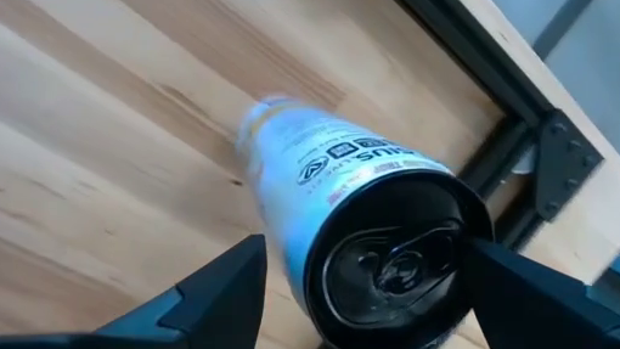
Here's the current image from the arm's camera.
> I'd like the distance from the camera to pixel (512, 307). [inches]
3.0 inches.
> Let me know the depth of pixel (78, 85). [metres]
Pixel (78, 85) sits about 0.216 metres away.
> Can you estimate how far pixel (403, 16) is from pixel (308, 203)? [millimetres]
Roughly 176 millimetres in a straight line.
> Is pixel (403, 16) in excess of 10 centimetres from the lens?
yes
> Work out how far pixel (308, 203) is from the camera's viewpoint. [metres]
0.107 metres.
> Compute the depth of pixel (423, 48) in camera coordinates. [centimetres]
24.5 centimetres, roughly.
